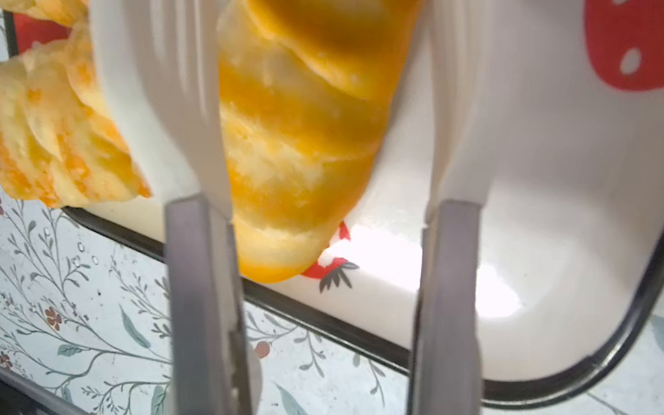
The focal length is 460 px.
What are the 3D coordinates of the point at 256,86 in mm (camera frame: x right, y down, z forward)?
(-19, -28, 116)

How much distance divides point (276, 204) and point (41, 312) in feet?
0.831

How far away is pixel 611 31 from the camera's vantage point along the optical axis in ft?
0.395

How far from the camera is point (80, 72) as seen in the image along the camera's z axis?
0.148 meters

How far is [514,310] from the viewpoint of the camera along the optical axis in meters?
0.149

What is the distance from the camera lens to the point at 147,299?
243mm

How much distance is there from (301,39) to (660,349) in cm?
13.5

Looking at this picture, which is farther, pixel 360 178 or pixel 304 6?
pixel 360 178

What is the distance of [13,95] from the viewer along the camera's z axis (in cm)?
16.7

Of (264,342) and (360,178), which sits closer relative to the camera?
(360,178)

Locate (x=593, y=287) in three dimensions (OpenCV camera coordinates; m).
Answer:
(0.076, 0.022, 0.132)

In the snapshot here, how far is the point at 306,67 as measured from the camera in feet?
0.379

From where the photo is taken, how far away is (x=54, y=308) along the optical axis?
289mm

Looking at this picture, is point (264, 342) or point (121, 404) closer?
point (264, 342)

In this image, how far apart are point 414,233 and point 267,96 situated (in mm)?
71

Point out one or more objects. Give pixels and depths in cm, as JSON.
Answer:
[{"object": "striped roll", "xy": [319, 68], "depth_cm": 11.5}, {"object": "strawberry tray", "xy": [566, 259], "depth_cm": 13.8}]

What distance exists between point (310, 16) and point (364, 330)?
0.341 feet

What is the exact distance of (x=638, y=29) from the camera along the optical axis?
11.7cm
